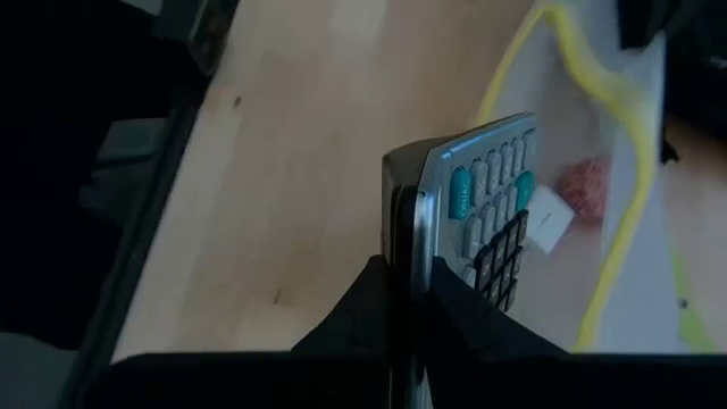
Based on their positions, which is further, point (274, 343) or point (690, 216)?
point (690, 216)

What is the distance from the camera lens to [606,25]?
217 millimetres

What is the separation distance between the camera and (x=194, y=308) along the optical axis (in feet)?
0.82

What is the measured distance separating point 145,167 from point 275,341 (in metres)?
0.15

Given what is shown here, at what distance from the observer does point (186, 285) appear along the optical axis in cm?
25.2

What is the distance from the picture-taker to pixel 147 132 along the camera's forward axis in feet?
0.87

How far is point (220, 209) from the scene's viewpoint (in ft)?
0.87

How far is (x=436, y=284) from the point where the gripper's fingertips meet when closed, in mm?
27

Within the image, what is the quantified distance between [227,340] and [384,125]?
0.20 m

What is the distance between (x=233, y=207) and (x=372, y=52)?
171mm

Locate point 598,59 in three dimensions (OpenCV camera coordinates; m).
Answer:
(0.140, -0.088, 0.220)

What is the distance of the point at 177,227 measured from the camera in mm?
257

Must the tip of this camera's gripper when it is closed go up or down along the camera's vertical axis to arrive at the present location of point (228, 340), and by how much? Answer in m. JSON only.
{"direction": "down", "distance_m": 0.073}

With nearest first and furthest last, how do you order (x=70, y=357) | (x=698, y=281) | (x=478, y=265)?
(x=478, y=265), (x=70, y=357), (x=698, y=281)

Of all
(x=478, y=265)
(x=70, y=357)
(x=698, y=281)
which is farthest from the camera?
(x=698, y=281)

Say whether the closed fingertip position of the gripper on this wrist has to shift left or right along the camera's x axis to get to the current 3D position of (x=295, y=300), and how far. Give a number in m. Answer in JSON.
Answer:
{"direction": "left", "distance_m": 0.060}

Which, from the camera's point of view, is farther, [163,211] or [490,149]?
[163,211]

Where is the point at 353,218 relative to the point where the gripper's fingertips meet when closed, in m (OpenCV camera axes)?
(-0.019, -0.009, 0.173)

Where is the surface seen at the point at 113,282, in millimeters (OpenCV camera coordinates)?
(-166, 50, 240)

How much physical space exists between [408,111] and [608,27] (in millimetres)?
144

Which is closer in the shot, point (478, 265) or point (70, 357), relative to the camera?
point (478, 265)

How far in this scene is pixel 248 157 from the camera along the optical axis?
275 mm

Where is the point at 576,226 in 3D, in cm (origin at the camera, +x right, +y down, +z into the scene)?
(18.3, 1.8, 31.8)

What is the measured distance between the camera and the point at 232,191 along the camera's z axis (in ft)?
0.88

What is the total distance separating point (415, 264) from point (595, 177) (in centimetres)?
30.8

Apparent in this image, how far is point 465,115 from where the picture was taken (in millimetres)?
316
